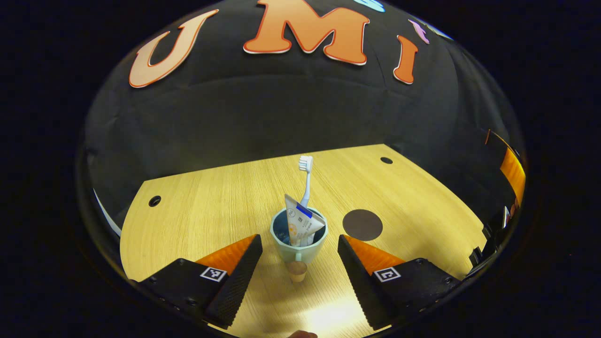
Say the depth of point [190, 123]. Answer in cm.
33cm
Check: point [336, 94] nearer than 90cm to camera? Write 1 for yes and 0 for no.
1
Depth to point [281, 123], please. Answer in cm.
44cm
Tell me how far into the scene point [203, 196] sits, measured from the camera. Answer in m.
0.34m
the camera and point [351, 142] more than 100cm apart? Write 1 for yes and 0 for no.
0
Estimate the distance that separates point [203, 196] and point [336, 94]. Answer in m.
0.55m
